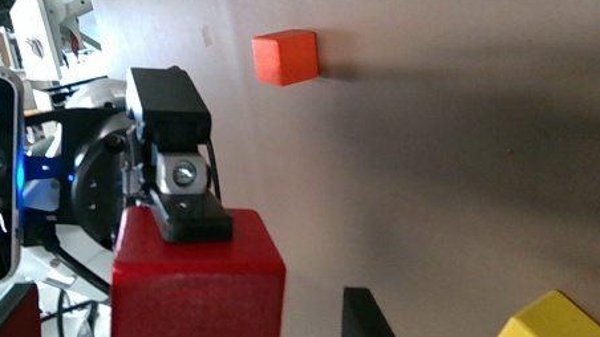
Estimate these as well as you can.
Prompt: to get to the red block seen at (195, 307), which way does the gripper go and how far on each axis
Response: Left by 3 mm, down by 25 mm, forward by 41 mm

